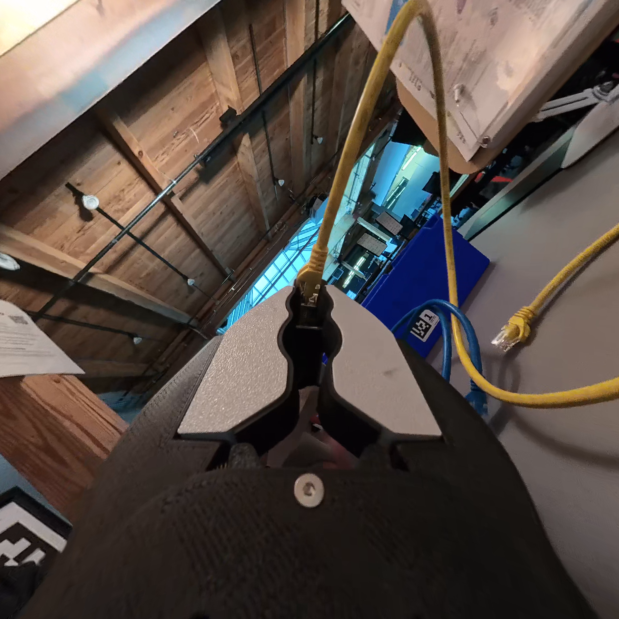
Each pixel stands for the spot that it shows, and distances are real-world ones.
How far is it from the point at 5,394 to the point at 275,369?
1072mm

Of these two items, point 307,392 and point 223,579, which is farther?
point 307,392

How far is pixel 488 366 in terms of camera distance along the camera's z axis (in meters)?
0.214

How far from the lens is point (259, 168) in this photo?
4.449 m

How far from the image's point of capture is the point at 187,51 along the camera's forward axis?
242.3cm

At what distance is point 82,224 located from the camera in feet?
8.530

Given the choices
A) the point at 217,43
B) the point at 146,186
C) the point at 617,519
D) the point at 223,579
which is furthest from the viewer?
the point at 146,186

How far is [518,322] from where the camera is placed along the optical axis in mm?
198

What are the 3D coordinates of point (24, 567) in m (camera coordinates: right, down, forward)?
(-0.332, 0.301, 0.303)

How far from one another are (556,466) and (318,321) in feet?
0.426

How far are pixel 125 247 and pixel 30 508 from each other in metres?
3.336

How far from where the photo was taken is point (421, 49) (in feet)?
1.250

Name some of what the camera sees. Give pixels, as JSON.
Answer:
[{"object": "yellow cord", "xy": [338, 187]}]

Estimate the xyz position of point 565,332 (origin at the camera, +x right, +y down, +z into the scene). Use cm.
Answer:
(16.5, 1.5, 16.8)

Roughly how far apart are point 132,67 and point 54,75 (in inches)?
13.86

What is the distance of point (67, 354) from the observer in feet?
11.515

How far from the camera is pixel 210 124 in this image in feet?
10.213

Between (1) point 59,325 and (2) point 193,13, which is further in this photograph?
(1) point 59,325
